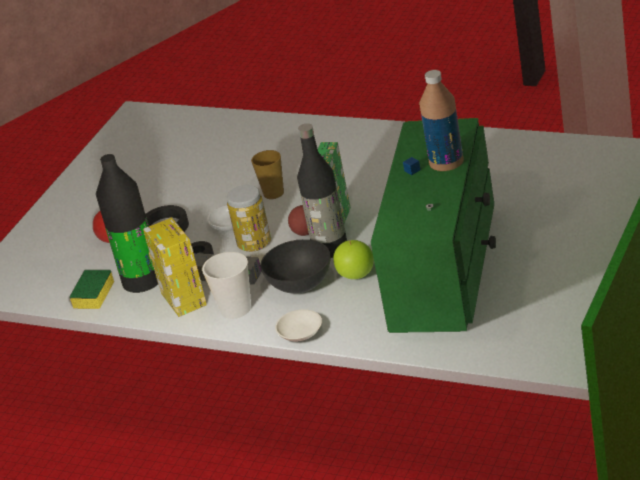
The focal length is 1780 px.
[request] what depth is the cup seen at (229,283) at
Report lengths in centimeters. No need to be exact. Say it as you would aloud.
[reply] Three hundred fifty-four centimetres.
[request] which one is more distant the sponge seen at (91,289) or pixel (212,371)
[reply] Pixel (212,371).
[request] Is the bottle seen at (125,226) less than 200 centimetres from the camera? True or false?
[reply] False.
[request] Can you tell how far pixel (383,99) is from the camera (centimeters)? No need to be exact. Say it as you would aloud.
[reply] Six hundred nine centimetres.
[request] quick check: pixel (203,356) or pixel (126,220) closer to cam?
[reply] Pixel (126,220).
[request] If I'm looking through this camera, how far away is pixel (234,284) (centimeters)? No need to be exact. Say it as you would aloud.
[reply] Three hundred fifty-five centimetres.
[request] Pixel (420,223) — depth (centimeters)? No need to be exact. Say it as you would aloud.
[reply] Three hundred thirty-eight centimetres.
